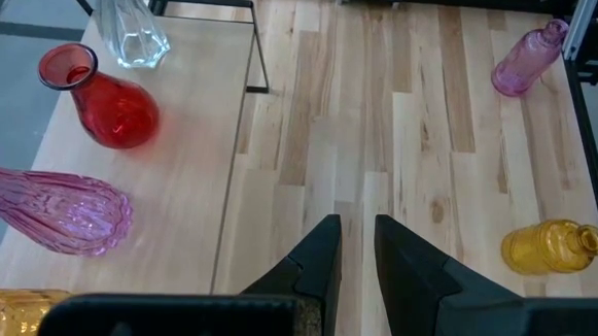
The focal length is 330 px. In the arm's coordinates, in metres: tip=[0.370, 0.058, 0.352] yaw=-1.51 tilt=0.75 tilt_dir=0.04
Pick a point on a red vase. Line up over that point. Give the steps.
Red vase: pixel (115, 105)
Spot straight below the gripper: (334, 291)
Gap right in the image ≈ -0.206 m
Gap up in the image ≈ 0.148 m
Image right, in the arm's axes = (cos(yaw), sin(yaw)) = (cos(-1.51), sin(-1.51)) = (0.061, -0.998)
Image up, in the arm's axes = (-sin(yaw), cos(yaw)) = (0.998, 0.061)
Move = gap right × image right + gap up × image up = -0.206 × (0.061, -0.998) + 0.148 × (0.998, 0.061) = (0.135, 0.215) m
Goal = tip + move = (0.370, 0.058) + (0.135, 0.215) = (0.505, 0.273) m
Distance to move = √(0.135² + 0.215²) = 0.254 m
Lined up to begin with (within 0.02 m)? 0.254 ≥ 0.02, so no
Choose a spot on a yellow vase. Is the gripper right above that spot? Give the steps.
Yellow vase: pixel (557, 245)
Spot straight below the gripper: (334, 291)
Gap right in the image ≈ 0.256 m
Gap up in the image ≈ 0.046 m
Image right, in the arm's axes = (cos(yaw), sin(yaw)) = (cos(-1.51), sin(-1.51)) = (0.061, -0.998)
Image up, in the arm's axes = (-sin(yaw), cos(yaw)) = (0.998, 0.061)
Move = gap right × image right + gap up × image up = 0.256 × (0.061, -0.998) + 0.046 × (0.998, 0.061) = (0.062, -0.253) m
Goal = tip + move = (0.370, 0.058) + (0.062, -0.253) = (0.432, -0.195) m
Distance to move = √(0.062² + (-0.253)²) = 0.260 m
Lined up (within 0.02 m)? 0.260 ≥ 0.02, so no
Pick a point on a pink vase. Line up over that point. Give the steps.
Pink vase: pixel (67, 209)
Spot straight below the gripper: (334, 291)
Gap right in the image ≈ -0.218 m
Gap up in the image ≈ 0.047 m
Image right, in the arm's axes = (cos(yaw), sin(yaw)) = (cos(-1.51), sin(-1.51)) = (0.061, -0.998)
Image up, in the arm's axes = (-sin(yaw), cos(yaw)) = (0.998, 0.061)
Move = gap right × image right + gap up × image up = -0.218 × (0.061, -0.998) + 0.047 × (0.998, 0.061) = (0.034, 0.220) m
Goal = tip + move = (0.370, 0.058) + (0.034, 0.220) = (0.404, 0.278) m
Distance to move = √(0.034² + 0.220²) = 0.223 m
Lined up to begin with (within 0.02 m)? 0.223 ≥ 0.02, so no
